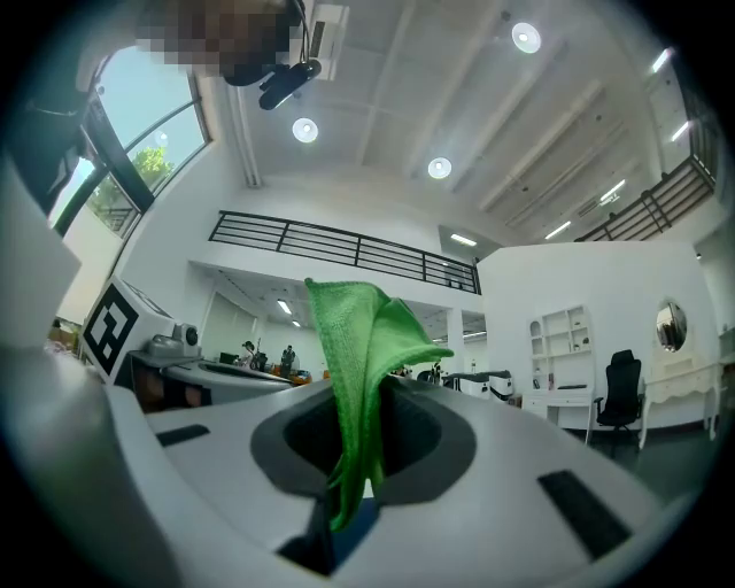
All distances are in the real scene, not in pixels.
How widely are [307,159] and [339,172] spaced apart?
101.1 centimetres

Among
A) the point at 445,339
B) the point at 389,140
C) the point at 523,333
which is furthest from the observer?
the point at 445,339

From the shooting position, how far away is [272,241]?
9.641 ft

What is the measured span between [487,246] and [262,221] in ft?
21.489

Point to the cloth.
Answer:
[362, 356]

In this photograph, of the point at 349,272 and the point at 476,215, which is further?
the point at 476,215

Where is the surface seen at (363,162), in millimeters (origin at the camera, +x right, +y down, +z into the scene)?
(-149, -3539, 4070)

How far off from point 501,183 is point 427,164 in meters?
2.304

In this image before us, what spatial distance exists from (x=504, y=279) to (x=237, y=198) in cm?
603.1

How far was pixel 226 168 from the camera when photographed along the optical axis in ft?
7.875

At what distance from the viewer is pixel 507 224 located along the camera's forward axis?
5.025 m

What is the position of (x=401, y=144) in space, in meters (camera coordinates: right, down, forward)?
(0.812, -3.698, 3.500)

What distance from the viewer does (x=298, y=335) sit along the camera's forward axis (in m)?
6.560

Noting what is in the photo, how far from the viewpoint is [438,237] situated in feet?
13.543

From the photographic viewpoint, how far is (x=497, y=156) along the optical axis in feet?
10.577

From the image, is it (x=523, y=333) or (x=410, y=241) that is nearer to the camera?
(x=523, y=333)

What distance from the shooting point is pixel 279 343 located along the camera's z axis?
6.276 metres

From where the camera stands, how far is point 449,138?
3.220m
